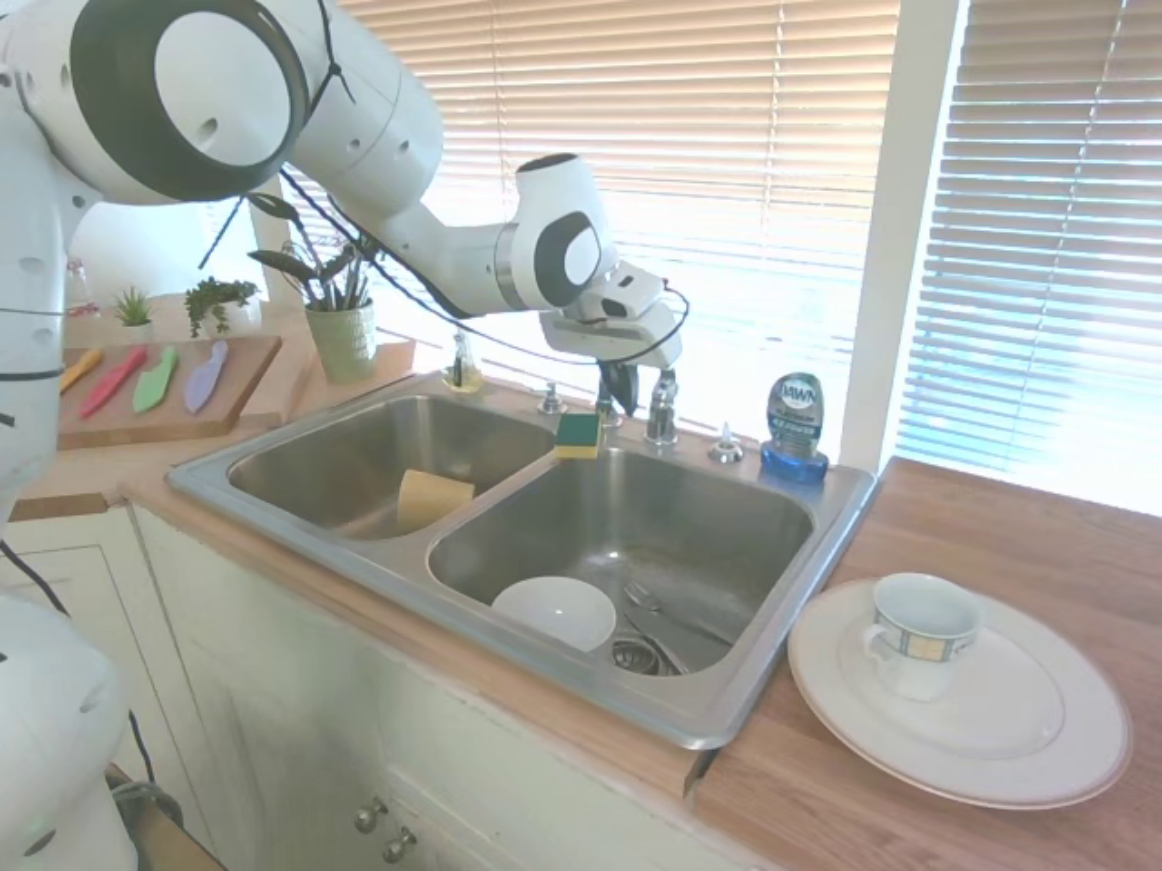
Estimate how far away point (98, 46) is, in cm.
31.8
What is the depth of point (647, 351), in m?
0.819
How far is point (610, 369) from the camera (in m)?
0.901
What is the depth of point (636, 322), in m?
0.788
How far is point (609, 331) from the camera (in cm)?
84.5
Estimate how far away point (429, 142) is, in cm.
52.3
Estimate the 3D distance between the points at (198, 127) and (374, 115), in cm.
16.1
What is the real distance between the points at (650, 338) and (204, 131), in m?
0.522
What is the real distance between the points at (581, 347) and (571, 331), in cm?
2.5
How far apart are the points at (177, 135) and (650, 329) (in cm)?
52.7
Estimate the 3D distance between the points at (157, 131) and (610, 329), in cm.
56.1
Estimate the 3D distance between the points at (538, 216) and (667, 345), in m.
0.209
